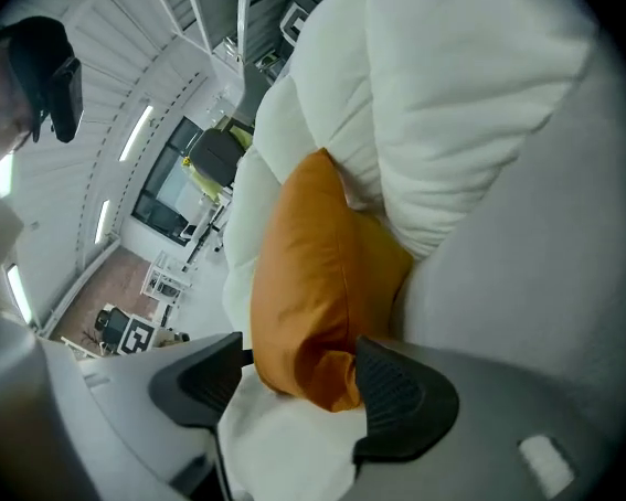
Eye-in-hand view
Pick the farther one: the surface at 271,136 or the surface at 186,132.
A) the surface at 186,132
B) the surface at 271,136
A
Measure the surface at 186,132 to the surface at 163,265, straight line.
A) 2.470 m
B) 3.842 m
B
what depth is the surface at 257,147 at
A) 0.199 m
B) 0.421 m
B
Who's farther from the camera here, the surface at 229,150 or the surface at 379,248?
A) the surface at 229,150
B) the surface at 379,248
A
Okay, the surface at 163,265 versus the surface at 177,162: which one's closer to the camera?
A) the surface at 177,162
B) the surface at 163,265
B
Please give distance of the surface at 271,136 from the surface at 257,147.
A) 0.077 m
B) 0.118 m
A
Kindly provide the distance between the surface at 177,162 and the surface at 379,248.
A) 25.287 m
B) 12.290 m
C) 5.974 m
C
